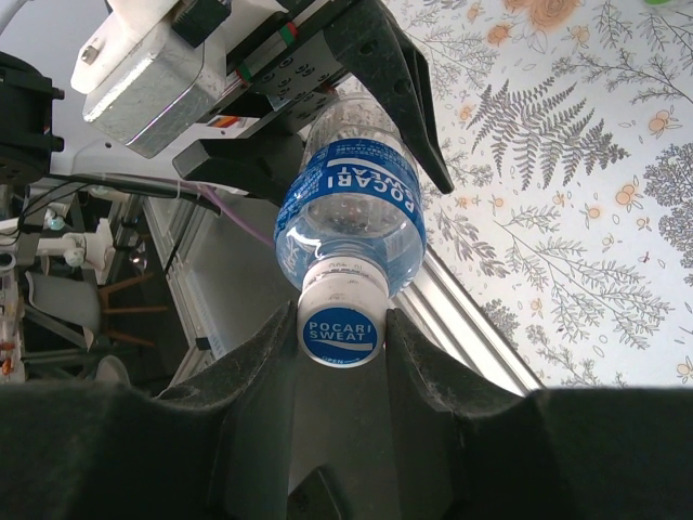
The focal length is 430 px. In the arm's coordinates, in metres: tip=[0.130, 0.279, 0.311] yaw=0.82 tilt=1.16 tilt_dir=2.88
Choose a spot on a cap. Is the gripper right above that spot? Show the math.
Cap: pixel (338, 330)
Going straight down, the gripper lands at: (343, 313)
Error right in the image ≈ 0.008 m
Error up in the image ≈ -0.006 m
Image right, in the arm's axes = (cos(yaw), sin(yaw)) = (cos(0.82), sin(0.82)) = (0.682, 0.731)
Image up, in the arm's axes = (-sin(yaw), cos(yaw)) = (-0.731, 0.682)
Move = error right * image right + error up * image up = 0.008 * (0.682, 0.731) + (-0.006) * (-0.731, 0.682) = (0.010, 0.002) m
Goal = tip + move = (0.130, 0.279) + (0.010, 0.002) = (0.140, 0.281) m
Distance to move = sqrt(0.010^2 + 0.002^2) = 0.010 m
Lined up (within 0.02 m)? 0.010 < 0.02, so yes
